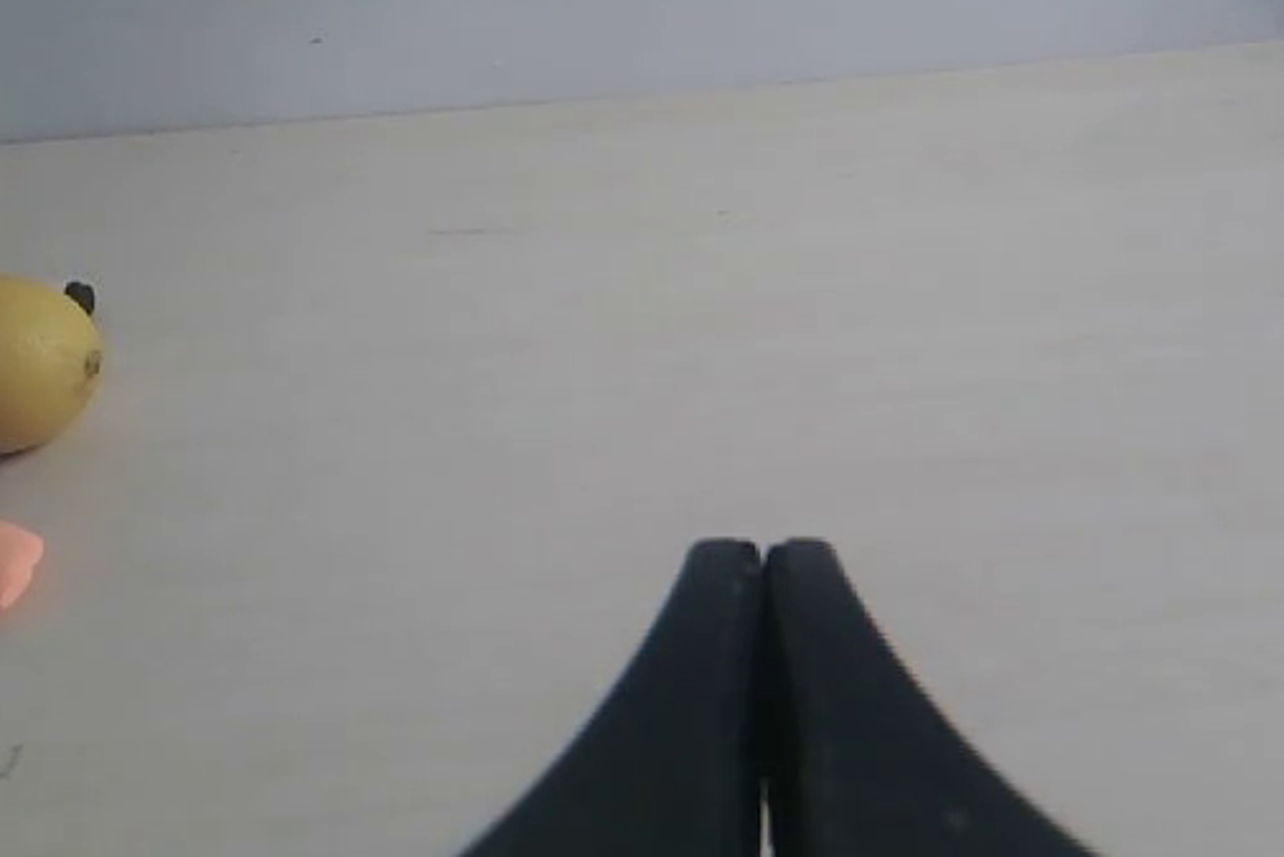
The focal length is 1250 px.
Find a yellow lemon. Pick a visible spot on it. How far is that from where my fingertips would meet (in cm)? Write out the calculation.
Where the fingertips would meet: pixel (767, 635), depth ≈ 12.0 cm
Yellow lemon: pixel (24, 352), depth ≈ 40.7 cm
Ahead = object depth - fingertip depth = 40.7 - 12.0 = 28.7 cm
Right of the fingertips ≈ -23.5 cm
Down from the fingertips ≈ -1.2 cm
Straight-line distance = sqrt(ahead^2 + right^2 + down^2) = sqrt(28.7^2 + (-23.5)^2 + (-1.2)^2) = 37.1 cm
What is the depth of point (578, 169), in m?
0.61
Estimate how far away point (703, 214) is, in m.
0.56
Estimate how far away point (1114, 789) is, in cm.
30.8
